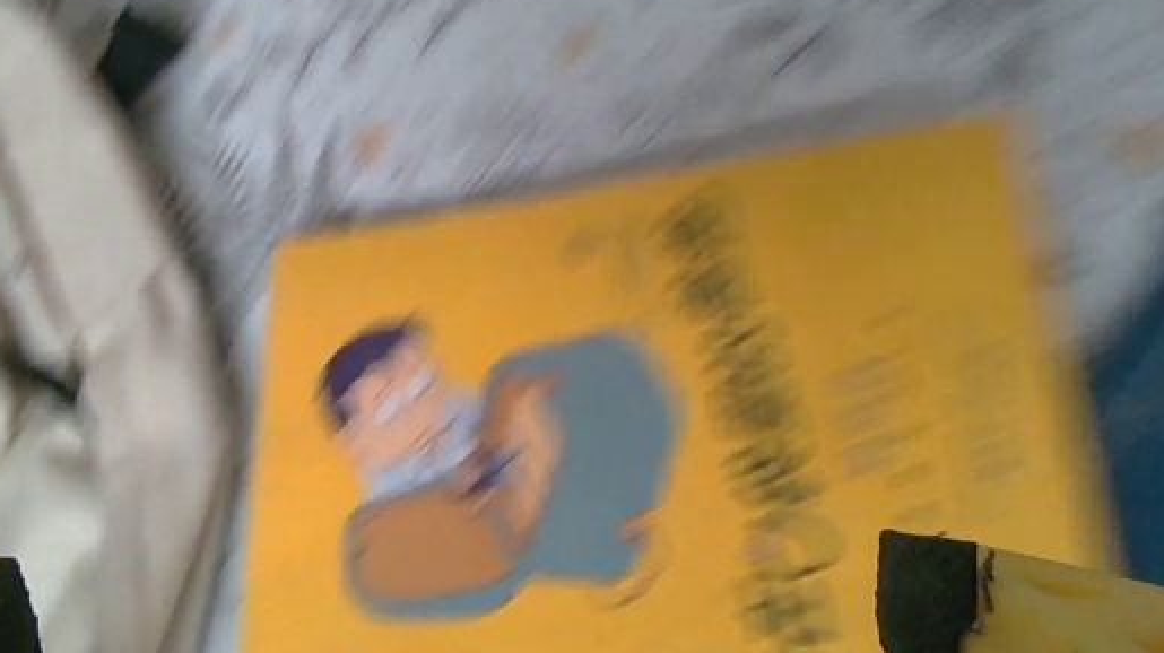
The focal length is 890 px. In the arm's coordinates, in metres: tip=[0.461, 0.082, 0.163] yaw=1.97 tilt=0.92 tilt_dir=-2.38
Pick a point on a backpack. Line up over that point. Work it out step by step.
Backpack: pixel (16, 256)
Spot straight below the gripper: (701, 602)
Gap right in the image ≈ -0.223 m
Gap up in the image ≈ 0.121 m
Image right, in the arm's axes = (cos(yaw), sin(yaw)) = (cos(1.97), sin(1.97)) = (-0.389, 0.921)
Image up, in the arm's axes = (-sin(yaw), cos(yaw)) = (-0.921, -0.389)
Move = gap right × image right + gap up × image up = -0.223 × (-0.389, 0.921) + 0.121 × (-0.921, -0.389) = (-0.025, -0.252) m
New position = tip + move = (0.461, 0.082) + (-0.025, -0.252) = (0.436, -0.170) m
Distance to move = √((-0.025)² + (-0.252)²) = 0.253 m
Lined up to begin with (within 0.02 m)? 0.253 ≥ 0.02, so no
